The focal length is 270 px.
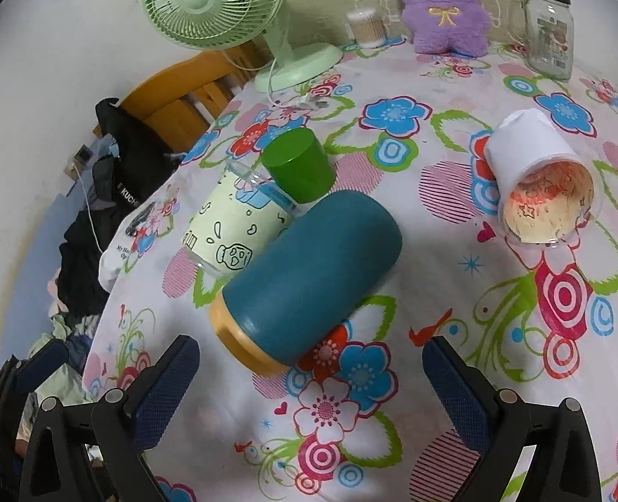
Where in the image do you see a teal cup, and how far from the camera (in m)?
(307, 277), 0.131 m

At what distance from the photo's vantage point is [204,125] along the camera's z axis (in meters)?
0.739

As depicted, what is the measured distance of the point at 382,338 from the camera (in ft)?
0.492

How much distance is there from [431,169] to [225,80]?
23.85 inches

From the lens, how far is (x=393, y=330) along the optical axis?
0.492 feet

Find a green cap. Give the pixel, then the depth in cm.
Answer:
(299,166), 19.8 cm

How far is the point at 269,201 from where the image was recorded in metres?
0.160

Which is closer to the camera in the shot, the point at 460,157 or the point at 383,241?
the point at 383,241

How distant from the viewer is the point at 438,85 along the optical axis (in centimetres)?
24.8

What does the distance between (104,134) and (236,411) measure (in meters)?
1.134

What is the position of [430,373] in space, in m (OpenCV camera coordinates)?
(0.050, 0.051, 0.095)

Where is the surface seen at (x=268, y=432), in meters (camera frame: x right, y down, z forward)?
(-0.027, 0.117, 0.144)

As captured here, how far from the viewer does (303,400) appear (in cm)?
14.8

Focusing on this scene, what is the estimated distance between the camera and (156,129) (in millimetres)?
778

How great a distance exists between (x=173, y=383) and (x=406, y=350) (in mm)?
122

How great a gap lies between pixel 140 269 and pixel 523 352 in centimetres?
38.5

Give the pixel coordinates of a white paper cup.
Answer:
(539, 185)

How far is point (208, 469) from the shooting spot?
14.1 cm

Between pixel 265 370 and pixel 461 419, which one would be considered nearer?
pixel 461 419

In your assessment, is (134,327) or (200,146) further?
(200,146)
